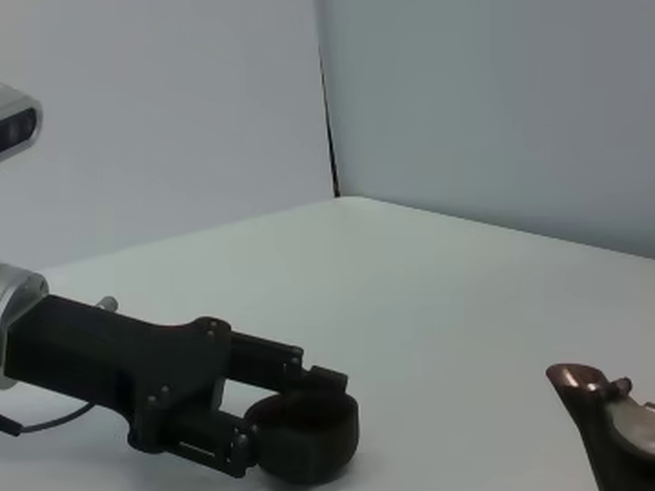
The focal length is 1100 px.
Q1. Checking: how far is the teacup at pixel 310,440 from my camera right now in centimetres?
A1. 47.3 centimeters

Q2. The spot at pixel 390,375 is how far from the camera in centimetres?
A2. 59.9 centimeters

Q3. distance from camera to the spot at pixel 581,353 in centimetres?
A3. 60.5 centimeters

